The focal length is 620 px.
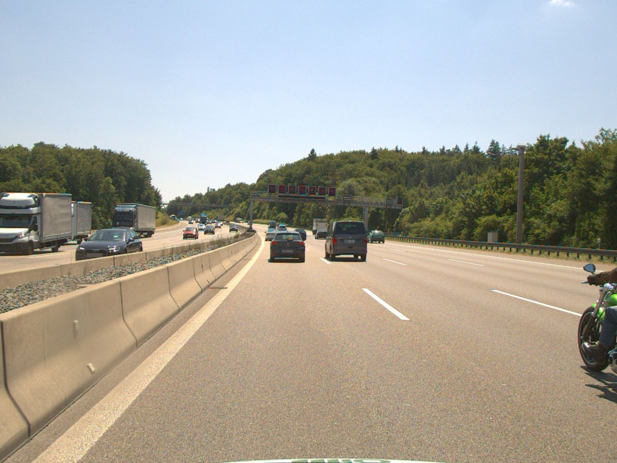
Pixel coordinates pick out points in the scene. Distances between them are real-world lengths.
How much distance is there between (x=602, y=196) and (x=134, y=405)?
4477cm

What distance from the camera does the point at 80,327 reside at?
243 inches

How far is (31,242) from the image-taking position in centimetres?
3380

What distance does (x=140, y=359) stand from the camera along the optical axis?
732 cm

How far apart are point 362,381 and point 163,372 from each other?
211cm

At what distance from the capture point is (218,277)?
1890cm

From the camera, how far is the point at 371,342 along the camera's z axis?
28.4 ft

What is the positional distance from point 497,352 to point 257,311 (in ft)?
16.4

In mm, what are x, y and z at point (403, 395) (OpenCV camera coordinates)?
(877, 1450, 5784)

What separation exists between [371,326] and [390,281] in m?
8.78

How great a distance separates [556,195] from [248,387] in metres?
53.8

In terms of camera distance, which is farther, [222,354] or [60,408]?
[222,354]

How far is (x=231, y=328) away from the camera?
970cm

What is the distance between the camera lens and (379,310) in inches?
474

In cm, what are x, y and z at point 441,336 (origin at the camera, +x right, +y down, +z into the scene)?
(194, 146, 911)

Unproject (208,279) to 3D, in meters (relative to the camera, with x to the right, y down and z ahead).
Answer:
(-2.67, 1.23, 16.50)

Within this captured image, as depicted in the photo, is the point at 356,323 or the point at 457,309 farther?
the point at 457,309

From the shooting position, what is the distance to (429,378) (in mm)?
6488

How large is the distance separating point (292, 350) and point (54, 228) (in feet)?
104

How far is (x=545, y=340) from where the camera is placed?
8703mm

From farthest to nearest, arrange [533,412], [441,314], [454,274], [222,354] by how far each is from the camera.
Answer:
[454,274] → [441,314] → [222,354] → [533,412]

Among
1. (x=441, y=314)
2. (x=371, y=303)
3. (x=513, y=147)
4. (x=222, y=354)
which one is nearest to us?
(x=222, y=354)

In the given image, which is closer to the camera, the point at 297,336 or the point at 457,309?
the point at 297,336
